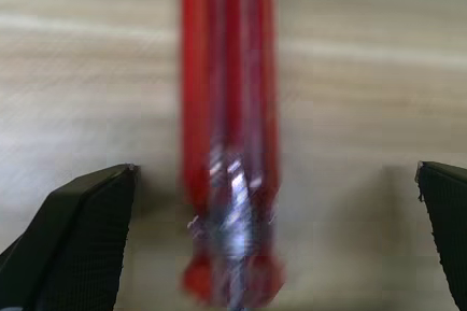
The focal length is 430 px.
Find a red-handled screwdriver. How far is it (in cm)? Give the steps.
Location: (234, 272)
Edges: (183, 161), (278, 161)
Size in the image = 278 - 183 = 95 px
Physical size ≈ 2.1 cm
Distance = focal length · physical size / size in the image = 430 · 2.1 / 95 = 9.5 cm
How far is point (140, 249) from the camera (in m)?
0.100
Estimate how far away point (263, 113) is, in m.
0.095
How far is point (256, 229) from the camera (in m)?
0.090
